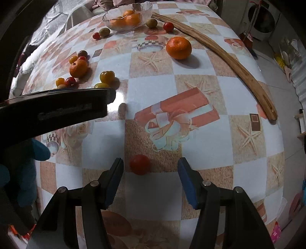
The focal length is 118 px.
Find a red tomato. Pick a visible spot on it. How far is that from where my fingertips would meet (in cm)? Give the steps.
Where the fingertips would meet: pixel (151, 163), depth ≈ 12.9 cm
Red tomato: pixel (140, 164), depth ≈ 11.4 cm
Ahead = object depth - fingertip depth = 11.4 - 12.9 = -1.5 cm
Right of the fingertips ≈ -1.1 cm
Down from the fingertips ≈ -0.3 cm
Straight-line distance = √(ahead² + right² + down²) = √((-1.5)² + (-1.1)² + (-0.3)²) = 1.9 cm
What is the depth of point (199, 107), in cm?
13.4
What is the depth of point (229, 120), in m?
0.125
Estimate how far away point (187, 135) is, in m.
0.129
